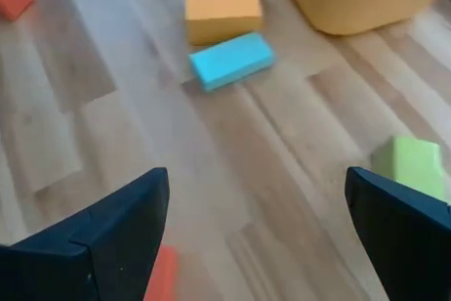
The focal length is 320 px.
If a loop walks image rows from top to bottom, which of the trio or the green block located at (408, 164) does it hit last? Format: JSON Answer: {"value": "the green block"}
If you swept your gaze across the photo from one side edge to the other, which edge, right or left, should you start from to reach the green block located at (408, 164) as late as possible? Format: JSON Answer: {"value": "left"}
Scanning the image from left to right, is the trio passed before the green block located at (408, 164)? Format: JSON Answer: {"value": "yes"}
